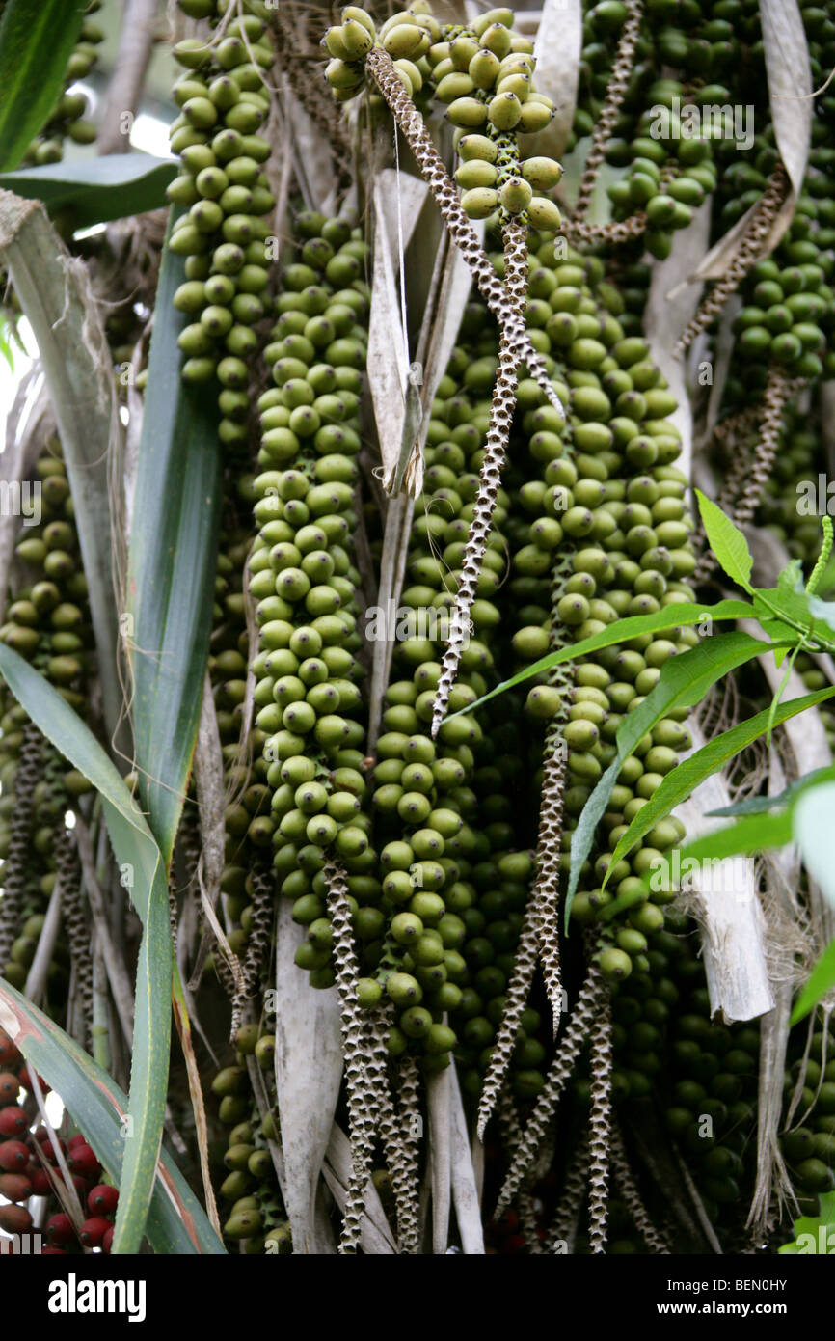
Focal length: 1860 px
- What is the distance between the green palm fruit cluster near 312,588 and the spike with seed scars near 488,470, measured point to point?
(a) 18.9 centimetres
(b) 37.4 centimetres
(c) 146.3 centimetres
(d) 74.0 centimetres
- a
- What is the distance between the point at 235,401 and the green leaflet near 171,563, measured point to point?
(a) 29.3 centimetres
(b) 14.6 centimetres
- b
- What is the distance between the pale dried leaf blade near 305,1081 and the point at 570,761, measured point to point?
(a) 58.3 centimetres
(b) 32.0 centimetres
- b
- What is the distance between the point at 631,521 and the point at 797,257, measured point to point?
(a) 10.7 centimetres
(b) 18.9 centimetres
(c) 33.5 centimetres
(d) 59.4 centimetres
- c
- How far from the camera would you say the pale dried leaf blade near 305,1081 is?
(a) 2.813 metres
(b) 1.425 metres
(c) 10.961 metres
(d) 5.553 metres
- b
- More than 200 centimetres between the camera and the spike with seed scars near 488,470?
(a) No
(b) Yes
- a
